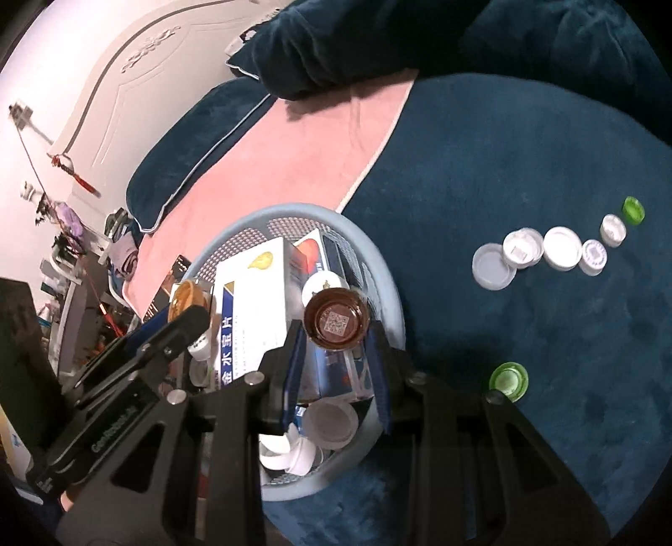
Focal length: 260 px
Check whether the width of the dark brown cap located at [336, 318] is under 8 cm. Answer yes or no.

Yes.

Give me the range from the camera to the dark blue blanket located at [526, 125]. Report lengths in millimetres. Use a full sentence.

From where the picture was taken, the dark blue blanket located at [526, 125] is about 231 mm away.

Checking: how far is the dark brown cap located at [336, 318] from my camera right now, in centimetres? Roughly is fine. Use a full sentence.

The depth of the dark brown cap located at [336, 318] is 13 cm.

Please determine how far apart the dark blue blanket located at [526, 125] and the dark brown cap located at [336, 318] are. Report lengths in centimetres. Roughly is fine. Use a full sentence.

The Euclidean distance from the dark blue blanket located at [526, 125] to the dark brown cap located at [336, 318] measures 35 cm.

